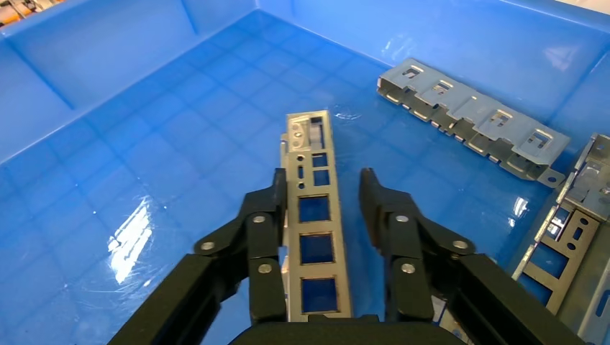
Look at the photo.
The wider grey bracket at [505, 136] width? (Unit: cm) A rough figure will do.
Just about 3 cm.
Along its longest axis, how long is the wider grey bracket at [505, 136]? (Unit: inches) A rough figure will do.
I'd guess 4 in.
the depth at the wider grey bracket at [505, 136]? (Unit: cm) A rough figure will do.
The wider grey bracket at [505, 136] sits about 17 cm away.
